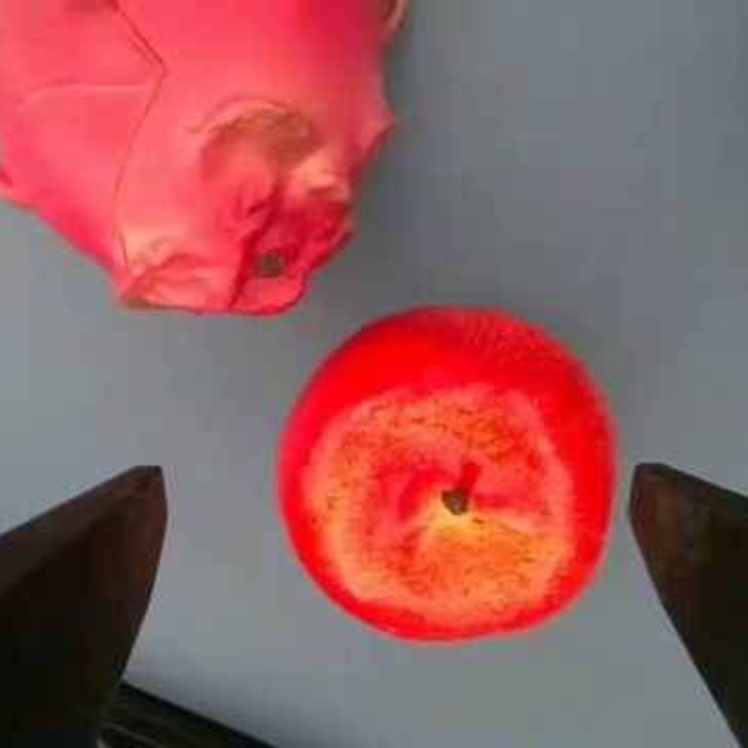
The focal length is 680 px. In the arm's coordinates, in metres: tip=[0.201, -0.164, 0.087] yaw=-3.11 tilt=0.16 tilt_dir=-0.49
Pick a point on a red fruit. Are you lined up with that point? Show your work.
Red fruit: at (445, 460)
Where the gripper would land: (403, 443)
Gap right in the image ≈ 0.009 m
Gap up in the image ≈ -0.003 m
Image right, in the arm's axes = (cos(yaw), sin(yaw)) = (cos(-3.11), sin(-3.11)) = (-1.000, -0.032)
Image up, in the arm's axes = (-sin(yaw), cos(yaw)) = (0.032, -1.000)
Move = gap right × image right + gap up × image up = 0.009 × (-1.000, -0.032) + (-0.003) × (0.032, -1.000) = (-0.009, 0.003) m
New position = tip + move = (0.201, -0.164) + (-0.009, 0.003) = (0.192, -0.161) m
Length of the move = √((-0.009)² + 0.003²) = 0.009 m
Lined up (within 0.02 m)? 0.009 < 0.02, so yes
